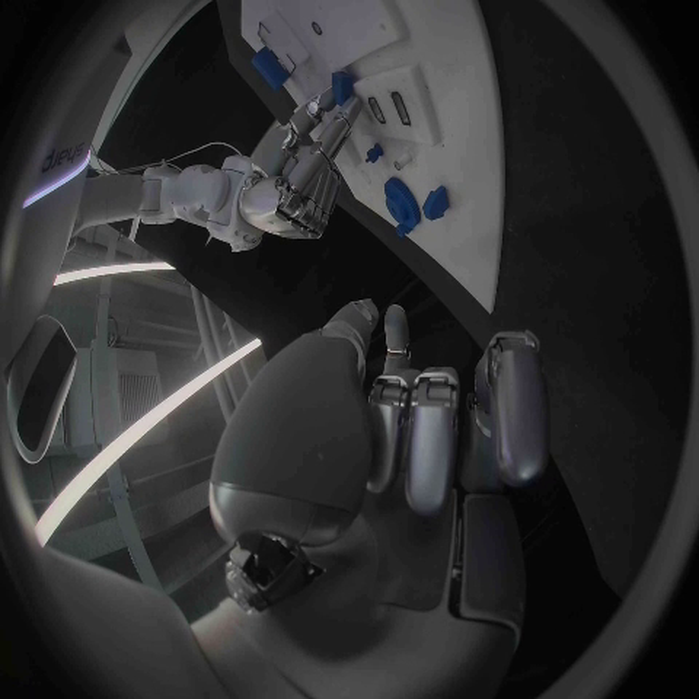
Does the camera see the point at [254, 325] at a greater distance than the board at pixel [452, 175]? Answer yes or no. yes
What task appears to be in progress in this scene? A robotic hand appears to be manipulating small parts at a white table, possibly to assemble them.
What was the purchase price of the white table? The photo cannot show its price.
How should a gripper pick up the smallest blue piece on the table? It should pinch the piece gently by its sides with the fingertips, avoiding contact with the neighbouring items.
